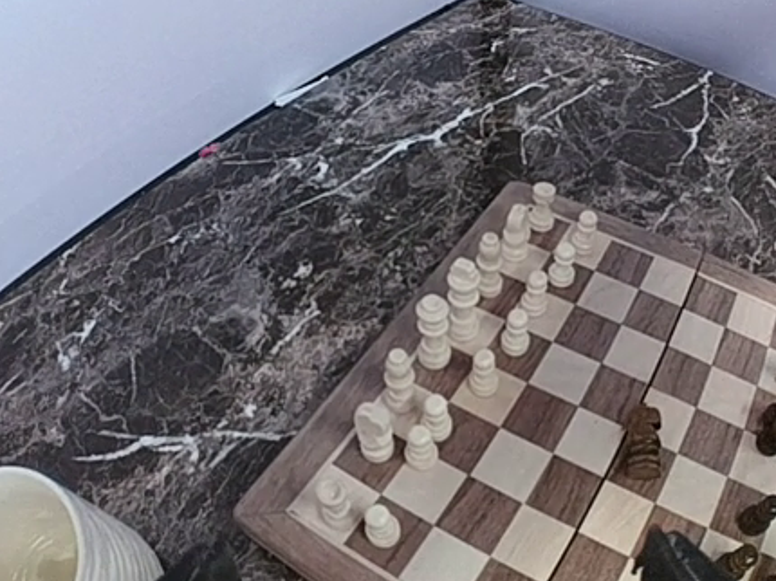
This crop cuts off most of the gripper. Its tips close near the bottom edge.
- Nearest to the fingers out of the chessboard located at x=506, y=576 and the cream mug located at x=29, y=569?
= chessboard
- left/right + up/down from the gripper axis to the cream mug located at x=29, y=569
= left by 20.9 cm / down by 16.6 cm
